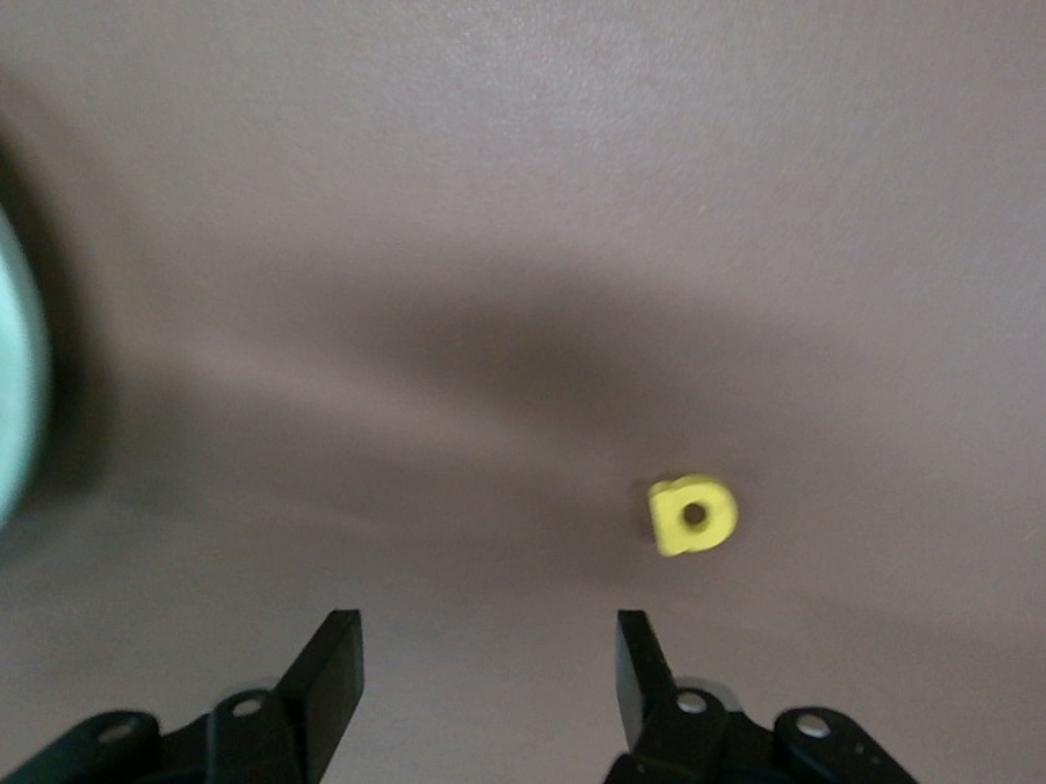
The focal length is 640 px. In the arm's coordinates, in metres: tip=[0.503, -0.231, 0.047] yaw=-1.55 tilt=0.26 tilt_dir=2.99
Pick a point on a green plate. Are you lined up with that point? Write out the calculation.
Green plate: at (23, 334)
Where the gripper would land: (504, 528)
Gap right in the image ≈ -0.126 m
Gap up in the image ≈ 0.077 m
Image right, in the arm's axes = (cos(yaw), sin(yaw)) = (cos(-1.55), sin(-1.55)) = (0.021, -1.000)
Image up, in the arm's axes = (-sin(yaw), cos(yaw)) = (1.000, 0.021)
Move = gap right × image right + gap up × image up = -0.126 × (0.021, -1.000) + 0.077 × (1.000, 0.021) = (0.074, 0.128) m
Target = tip + move = (0.503, -0.231) + (0.074, 0.128) = (0.577, -0.103) m
Length of the move = √(0.074² + 0.128²) = 0.148 m
Lined up (within 0.02 m)? 0.148 ≥ 0.02, so no
